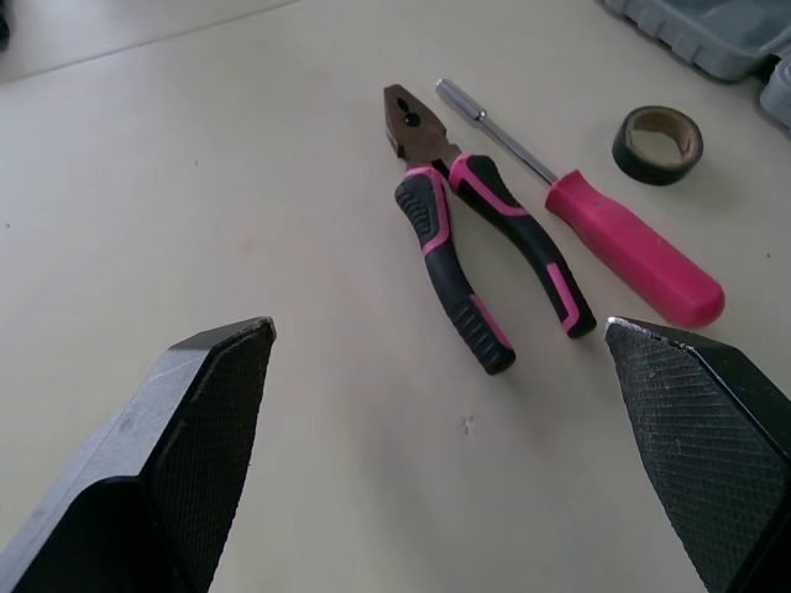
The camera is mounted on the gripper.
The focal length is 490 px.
- If I add a logo on one half, which half keeps it off the tape roll, left or right?
- left
- To get rid of the tape roll with a single half-width crop, which side should I cut away, right or left?
- right
